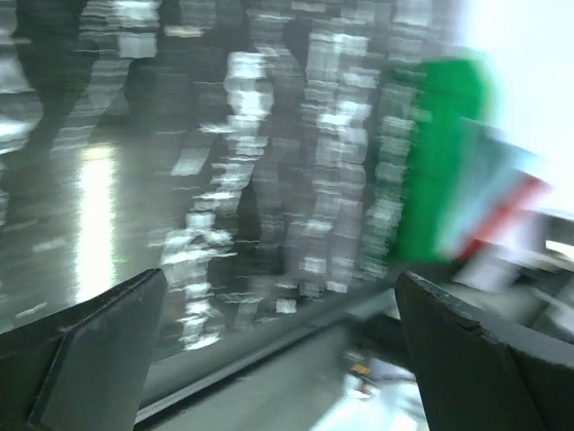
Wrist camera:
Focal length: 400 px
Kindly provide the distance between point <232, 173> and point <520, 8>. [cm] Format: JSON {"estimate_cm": 73.4}
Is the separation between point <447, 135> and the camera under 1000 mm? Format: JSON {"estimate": true}
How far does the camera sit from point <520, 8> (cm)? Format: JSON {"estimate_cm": 73.2}
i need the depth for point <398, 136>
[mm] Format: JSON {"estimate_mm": 540}
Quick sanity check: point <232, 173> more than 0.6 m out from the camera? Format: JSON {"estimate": false}
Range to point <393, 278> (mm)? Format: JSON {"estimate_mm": 622}
